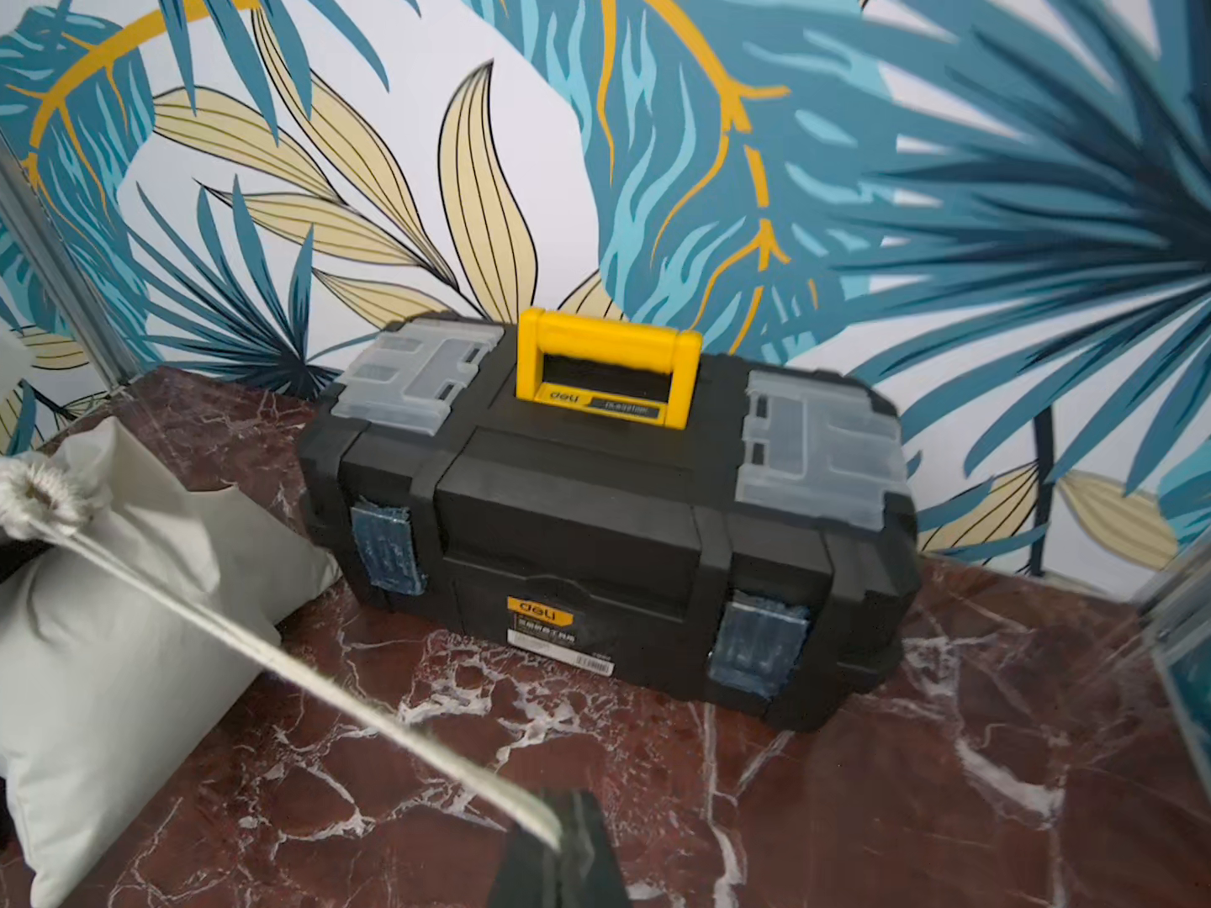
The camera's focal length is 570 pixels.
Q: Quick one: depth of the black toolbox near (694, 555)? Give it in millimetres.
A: 327 mm
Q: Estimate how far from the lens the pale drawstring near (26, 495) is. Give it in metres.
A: 0.269 m
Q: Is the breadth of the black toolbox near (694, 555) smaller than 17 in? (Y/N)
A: Y
